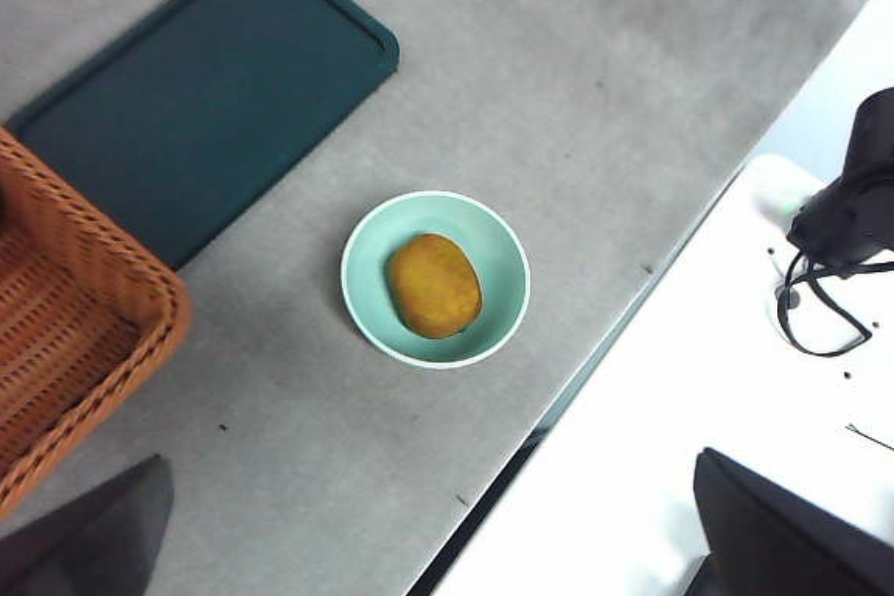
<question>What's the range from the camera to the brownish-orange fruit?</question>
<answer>around 455 mm</answer>
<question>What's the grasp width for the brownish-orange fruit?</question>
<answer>around 54 mm</answer>
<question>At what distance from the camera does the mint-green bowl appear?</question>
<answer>around 474 mm</answer>
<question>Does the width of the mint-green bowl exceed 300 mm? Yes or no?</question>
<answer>no</answer>
